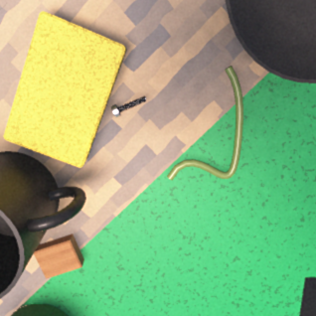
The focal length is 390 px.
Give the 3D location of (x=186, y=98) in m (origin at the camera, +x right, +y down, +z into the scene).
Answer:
(0.026, -0.053, 0.352)

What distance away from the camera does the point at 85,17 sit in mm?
333

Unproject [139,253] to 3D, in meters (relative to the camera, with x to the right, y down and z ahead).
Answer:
(-0.019, 0.098, 0.389)

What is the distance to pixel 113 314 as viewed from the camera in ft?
1.332

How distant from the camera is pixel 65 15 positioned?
1.090 ft

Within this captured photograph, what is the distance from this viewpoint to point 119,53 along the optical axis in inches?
12.33

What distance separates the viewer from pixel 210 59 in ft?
1.130

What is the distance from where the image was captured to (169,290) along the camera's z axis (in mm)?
401

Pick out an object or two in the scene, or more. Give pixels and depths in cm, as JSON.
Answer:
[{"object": "block", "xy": [59, 256], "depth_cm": 36.8}, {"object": "bolt", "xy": [126, 106], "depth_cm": 34.4}, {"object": "sponge", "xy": [64, 89], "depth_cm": 31.9}]

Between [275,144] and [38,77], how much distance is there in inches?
8.64

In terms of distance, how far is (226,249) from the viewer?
39.1cm

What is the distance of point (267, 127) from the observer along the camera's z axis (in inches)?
14.23
